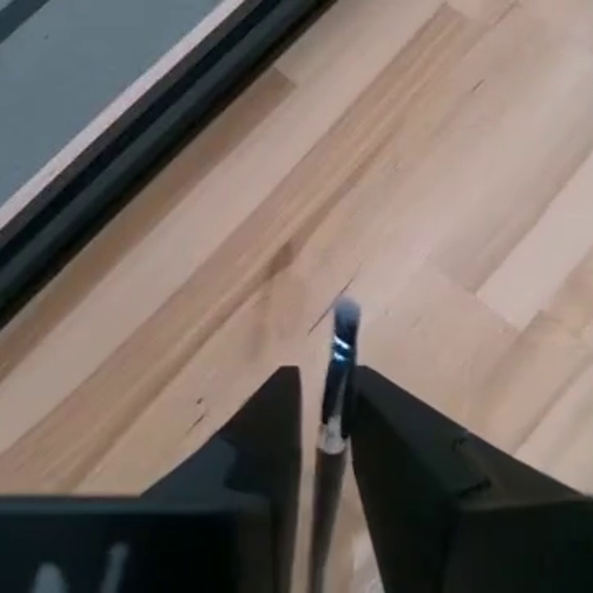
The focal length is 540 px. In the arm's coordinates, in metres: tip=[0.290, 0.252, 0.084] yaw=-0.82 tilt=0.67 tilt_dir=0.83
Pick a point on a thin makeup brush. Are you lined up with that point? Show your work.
Thin makeup brush: pixel (325, 499)
Going straight down, the gripper lands at: (324, 431)
Error right in the picture ≈ -0.001 m
Error up in the picture ≈ -0.024 m
Picture right, in the arm's axes = (cos(yaw), sin(yaw)) = (cos(-0.82), sin(-0.82)) = (0.682, -0.731)
Picture up, in the arm's axes = (-sin(yaw), cos(yaw)) = (0.731, 0.682)
Move = error right × picture right + error up × picture up = -0.001 × (0.682, -0.731) + (-0.024) × (0.731, 0.682) = (-0.018, -0.016) m
Target = tip + move = (0.290, 0.252) + (-0.018, -0.016) = (0.272, 0.236) m
Length of the move = √((-0.018)² + (-0.016)²) = 0.024 m
Lined up (within 0.02 m)? 0.024 ≥ 0.02, so no
